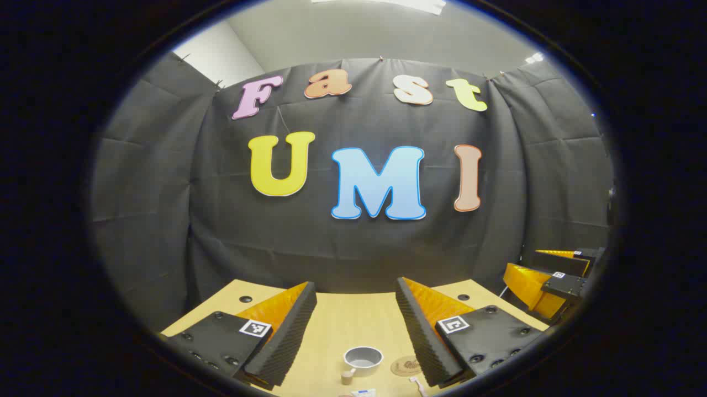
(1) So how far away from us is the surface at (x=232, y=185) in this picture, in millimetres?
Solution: 848 mm
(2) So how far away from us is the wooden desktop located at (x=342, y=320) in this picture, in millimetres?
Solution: 551 mm
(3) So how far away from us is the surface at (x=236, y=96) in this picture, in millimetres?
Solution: 821 mm
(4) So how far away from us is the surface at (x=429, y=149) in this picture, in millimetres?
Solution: 807 mm
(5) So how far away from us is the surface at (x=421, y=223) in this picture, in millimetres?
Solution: 831 mm
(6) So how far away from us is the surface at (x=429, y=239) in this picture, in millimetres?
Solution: 827 mm
